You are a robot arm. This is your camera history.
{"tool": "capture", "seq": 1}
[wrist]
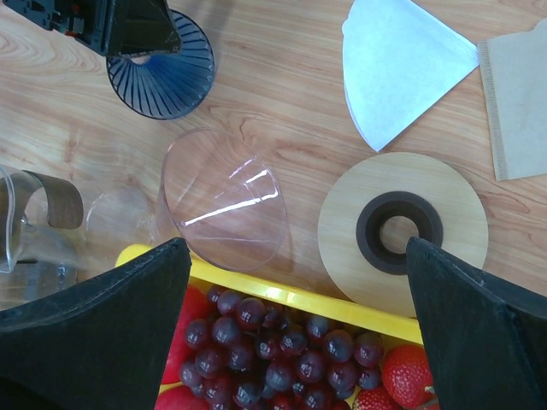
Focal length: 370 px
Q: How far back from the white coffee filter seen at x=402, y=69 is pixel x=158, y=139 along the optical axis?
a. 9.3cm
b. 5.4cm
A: a.
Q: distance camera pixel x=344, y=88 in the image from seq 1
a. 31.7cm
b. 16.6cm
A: a.
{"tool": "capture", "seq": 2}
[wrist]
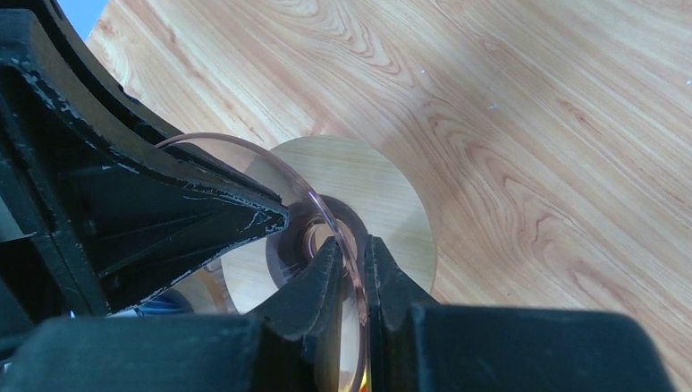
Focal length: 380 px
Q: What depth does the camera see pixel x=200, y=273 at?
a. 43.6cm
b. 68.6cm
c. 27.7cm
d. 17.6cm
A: c.
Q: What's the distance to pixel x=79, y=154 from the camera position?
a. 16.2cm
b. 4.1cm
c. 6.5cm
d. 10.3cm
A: d.
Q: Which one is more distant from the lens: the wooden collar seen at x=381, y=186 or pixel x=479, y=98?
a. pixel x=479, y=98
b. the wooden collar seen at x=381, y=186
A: a.
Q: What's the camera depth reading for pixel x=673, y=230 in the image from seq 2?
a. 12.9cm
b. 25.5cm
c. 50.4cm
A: b.
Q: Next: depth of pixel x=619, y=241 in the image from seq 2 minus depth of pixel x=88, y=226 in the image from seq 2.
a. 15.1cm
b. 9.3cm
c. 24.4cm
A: a.
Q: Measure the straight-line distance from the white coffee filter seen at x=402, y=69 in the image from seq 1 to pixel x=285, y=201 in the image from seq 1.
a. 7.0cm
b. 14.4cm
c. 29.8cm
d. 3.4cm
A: b.
